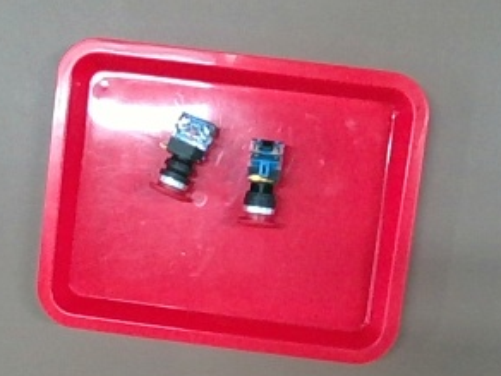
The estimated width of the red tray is 33.1 centimeters.
